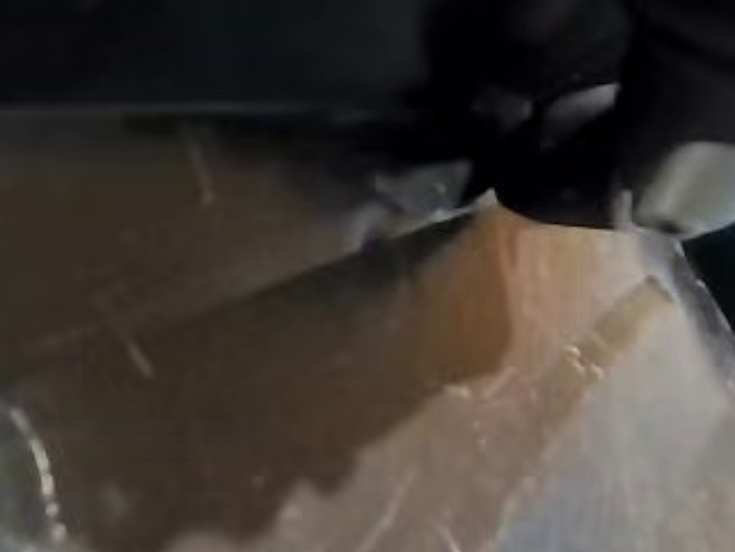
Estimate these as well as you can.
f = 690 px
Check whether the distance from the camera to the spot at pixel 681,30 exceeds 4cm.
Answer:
Yes
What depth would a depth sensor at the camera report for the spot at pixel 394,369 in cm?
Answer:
10.0cm or so.
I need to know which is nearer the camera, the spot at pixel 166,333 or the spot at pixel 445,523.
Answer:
Looks like the spot at pixel 166,333.
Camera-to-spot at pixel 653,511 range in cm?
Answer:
Around 14.5cm.
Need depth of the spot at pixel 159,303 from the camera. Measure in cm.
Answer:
Depth: 7.3cm.
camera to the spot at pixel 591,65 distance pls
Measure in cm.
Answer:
Estimated at 9.9cm.
